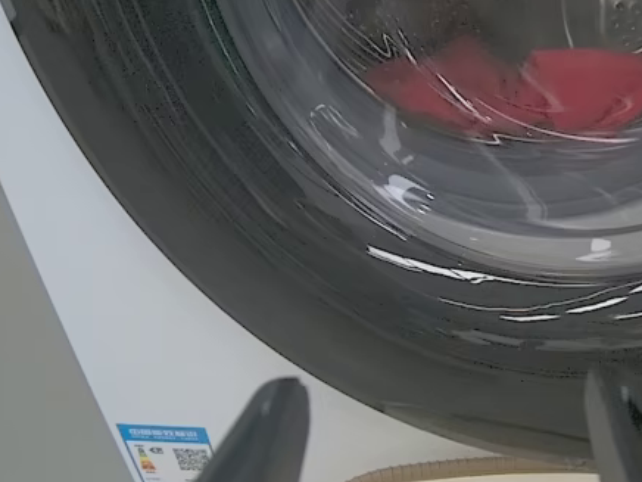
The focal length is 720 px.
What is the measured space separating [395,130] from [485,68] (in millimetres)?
62

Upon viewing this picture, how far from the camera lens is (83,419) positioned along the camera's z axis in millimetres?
693

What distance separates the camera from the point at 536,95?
1.311 feet

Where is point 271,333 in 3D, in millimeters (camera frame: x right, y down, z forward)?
(-26, 52, 405)

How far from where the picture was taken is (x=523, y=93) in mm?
401

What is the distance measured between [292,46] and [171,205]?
0.323ft

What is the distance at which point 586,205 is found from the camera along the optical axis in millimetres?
376

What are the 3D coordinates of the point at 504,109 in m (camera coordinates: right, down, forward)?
(0.105, -0.075, 0.407)

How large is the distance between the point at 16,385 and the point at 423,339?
50.5 centimetres

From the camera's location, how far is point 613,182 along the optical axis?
1.237 feet

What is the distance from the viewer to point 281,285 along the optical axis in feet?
1.27

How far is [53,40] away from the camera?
32.9 centimetres

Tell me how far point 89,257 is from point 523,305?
0.24 metres

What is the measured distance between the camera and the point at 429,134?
0.42 metres

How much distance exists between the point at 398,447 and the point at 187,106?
26.7 cm

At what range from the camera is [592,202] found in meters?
0.38

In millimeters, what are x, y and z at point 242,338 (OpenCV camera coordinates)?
(-46, 60, 452)

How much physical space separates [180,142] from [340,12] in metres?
0.11
